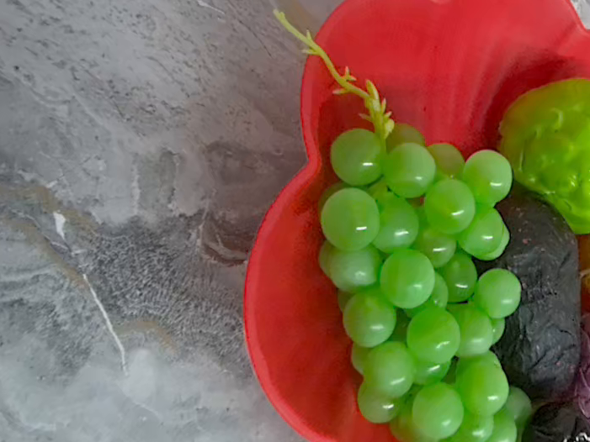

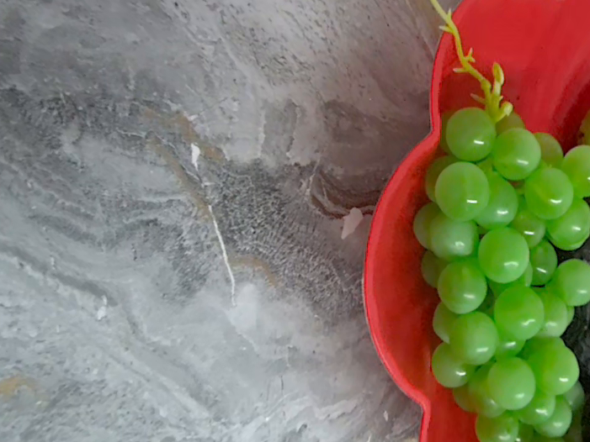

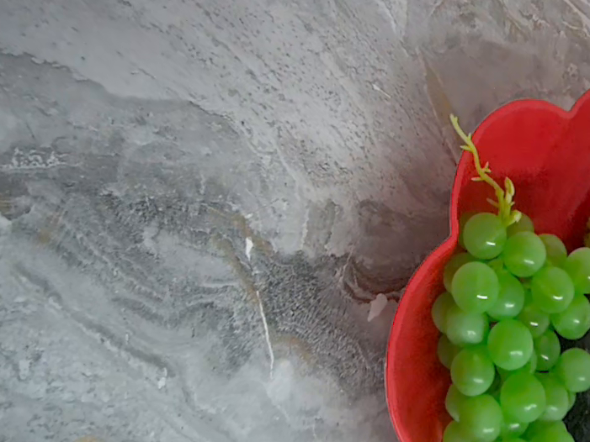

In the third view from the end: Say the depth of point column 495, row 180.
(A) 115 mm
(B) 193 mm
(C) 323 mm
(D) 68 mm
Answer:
B
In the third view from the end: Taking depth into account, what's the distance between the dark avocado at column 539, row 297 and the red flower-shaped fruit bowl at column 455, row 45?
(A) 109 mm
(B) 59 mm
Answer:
A
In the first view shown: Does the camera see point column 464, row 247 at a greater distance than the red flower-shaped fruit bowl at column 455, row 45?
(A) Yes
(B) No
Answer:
B
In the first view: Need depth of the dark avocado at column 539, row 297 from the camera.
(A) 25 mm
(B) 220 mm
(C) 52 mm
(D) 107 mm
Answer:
B
